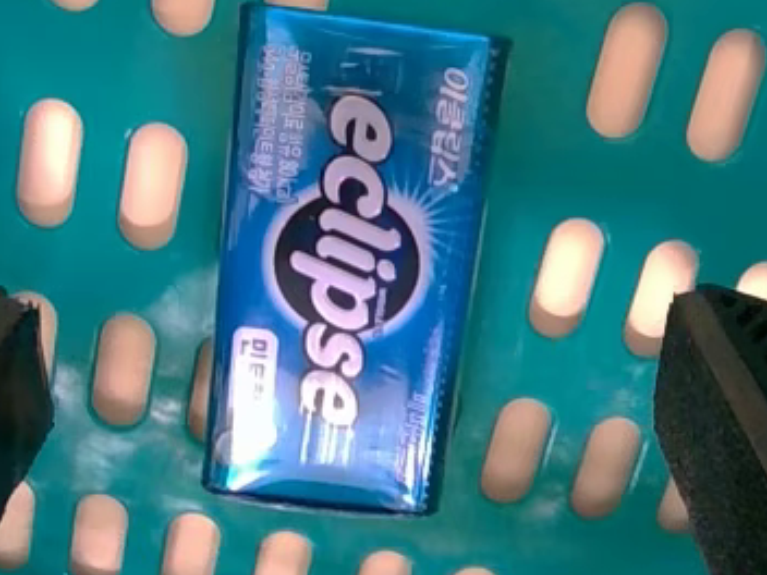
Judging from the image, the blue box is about 7.8 cm long.
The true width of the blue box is 3.9 cm.
